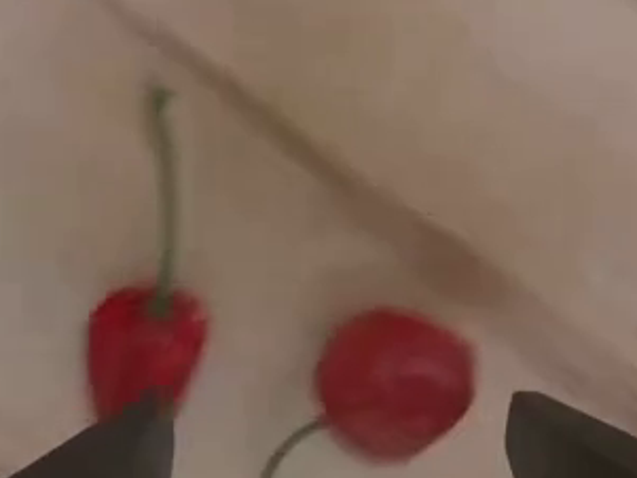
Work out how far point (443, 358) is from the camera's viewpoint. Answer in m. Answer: 0.115 meters.
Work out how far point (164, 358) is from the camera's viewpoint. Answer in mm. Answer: 117 millimeters.
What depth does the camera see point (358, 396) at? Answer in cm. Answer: 11.5 centimeters.
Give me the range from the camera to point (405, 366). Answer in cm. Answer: 11.4 centimeters.
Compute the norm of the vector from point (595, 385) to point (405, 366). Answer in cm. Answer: 4.1 centimeters.
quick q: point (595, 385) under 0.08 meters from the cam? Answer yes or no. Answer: No.
